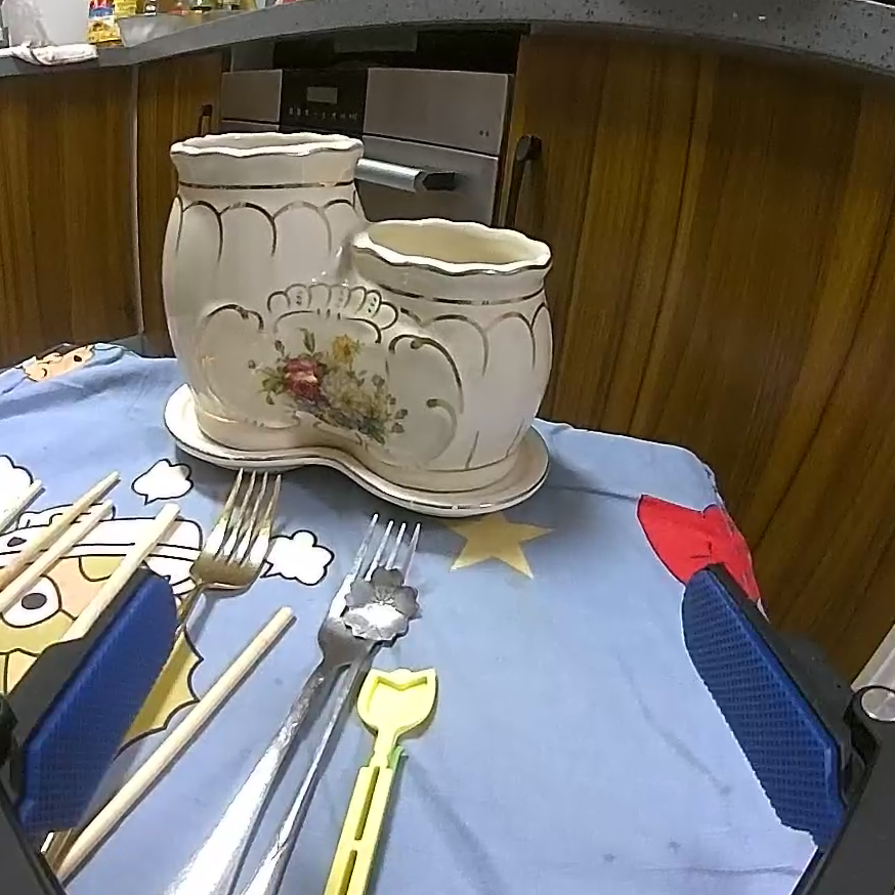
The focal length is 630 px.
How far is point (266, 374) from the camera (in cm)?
25.1
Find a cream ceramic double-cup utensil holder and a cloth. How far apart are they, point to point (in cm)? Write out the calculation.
Cream ceramic double-cup utensil holder: at (355, 326), depth ~ 23.7 cm
Cloth: at (586, 653), depth ~ 21.1 cm
Offset in the image plane ~ 14.7 cm
Depth offset = 23.7 - 21.1 = 2.6 cm
Total distance = sqrt(offset in the image plane**2 + depth offset**2) = sqrt(14.7**2 + 2.6**2) = 14.9 cm
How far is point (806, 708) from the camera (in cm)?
6.8
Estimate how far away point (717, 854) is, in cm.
13.4
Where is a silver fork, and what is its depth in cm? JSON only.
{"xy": [293, 729], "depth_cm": 17.4}
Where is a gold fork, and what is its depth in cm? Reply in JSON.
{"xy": [232, 536], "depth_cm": 25.2}
